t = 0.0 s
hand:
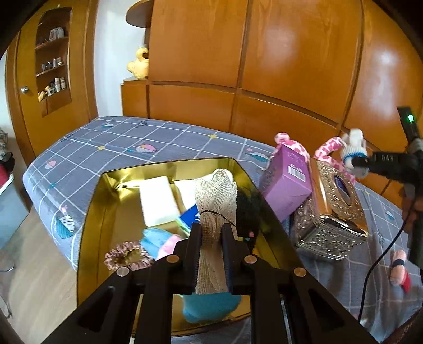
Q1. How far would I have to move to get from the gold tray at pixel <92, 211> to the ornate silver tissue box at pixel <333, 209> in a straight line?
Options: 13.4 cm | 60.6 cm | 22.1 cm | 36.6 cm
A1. 36.6 cm

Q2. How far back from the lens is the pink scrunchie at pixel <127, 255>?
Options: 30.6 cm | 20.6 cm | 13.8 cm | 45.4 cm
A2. 20.6 cm

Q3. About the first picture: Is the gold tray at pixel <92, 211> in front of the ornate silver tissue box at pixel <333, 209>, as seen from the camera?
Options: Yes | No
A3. No

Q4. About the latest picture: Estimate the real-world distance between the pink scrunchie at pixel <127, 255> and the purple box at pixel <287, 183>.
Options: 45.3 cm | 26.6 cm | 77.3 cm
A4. 26.6 cm

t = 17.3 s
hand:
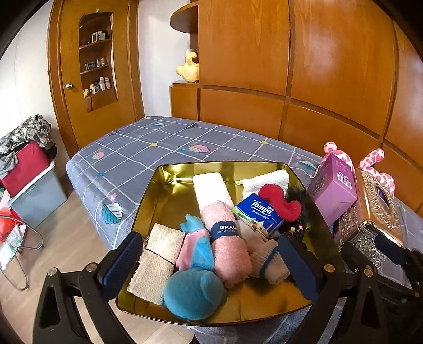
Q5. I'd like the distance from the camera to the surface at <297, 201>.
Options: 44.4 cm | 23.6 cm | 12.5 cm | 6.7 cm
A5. 23.6 cm

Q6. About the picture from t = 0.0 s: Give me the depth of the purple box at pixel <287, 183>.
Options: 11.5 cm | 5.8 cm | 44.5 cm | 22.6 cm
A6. 22.6 cm

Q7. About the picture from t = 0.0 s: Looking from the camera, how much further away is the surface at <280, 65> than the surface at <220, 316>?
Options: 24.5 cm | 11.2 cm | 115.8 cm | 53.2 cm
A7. 24.5 cm

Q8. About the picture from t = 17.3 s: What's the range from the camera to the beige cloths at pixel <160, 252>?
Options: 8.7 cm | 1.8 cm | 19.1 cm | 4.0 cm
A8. 19.1 cm

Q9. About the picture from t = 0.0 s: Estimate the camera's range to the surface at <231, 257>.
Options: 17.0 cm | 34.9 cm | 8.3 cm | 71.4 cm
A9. 8.3 cm

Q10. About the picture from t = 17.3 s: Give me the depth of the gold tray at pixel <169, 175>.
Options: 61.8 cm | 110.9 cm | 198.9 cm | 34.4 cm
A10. 34.4 cm

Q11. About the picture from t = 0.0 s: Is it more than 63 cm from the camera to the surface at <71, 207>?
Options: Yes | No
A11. No

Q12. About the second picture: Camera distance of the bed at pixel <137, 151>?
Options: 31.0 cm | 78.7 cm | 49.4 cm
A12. 49.4 cm

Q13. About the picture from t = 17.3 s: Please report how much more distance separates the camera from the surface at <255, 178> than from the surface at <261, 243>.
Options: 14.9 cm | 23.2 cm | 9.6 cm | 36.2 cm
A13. 9.6 cm

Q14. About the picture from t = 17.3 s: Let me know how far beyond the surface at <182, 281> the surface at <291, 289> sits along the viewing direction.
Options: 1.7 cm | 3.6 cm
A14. 3.6 cm

